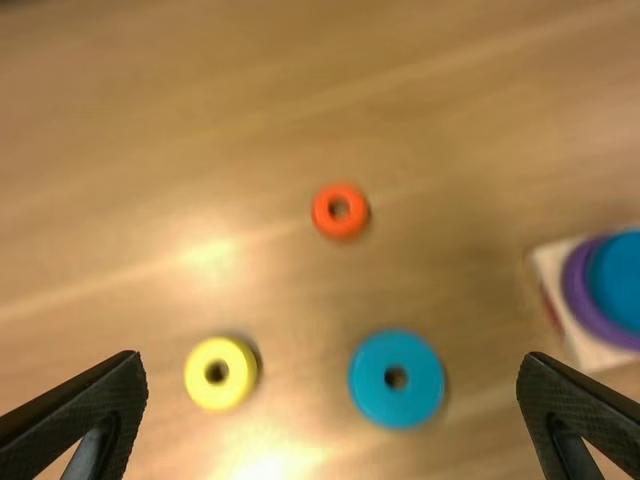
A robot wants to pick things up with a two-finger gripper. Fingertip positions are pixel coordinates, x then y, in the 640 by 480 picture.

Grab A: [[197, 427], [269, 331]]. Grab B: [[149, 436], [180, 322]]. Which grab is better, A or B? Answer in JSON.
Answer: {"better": "A", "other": "misses"}

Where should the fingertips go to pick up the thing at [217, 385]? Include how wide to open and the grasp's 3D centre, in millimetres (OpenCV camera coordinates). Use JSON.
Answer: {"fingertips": [[222, 424], [227, 324]], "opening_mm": 66, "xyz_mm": [-68, 93, 270]}

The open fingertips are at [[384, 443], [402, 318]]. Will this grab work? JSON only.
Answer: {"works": true}

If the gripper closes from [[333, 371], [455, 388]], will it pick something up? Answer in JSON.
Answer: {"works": true}

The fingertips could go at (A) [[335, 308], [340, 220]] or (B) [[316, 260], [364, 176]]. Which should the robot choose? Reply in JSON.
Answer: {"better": "B", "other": "finger_hits_object"}

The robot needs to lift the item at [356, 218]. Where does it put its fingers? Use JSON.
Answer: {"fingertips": [[299, 219], [380, 213]]}

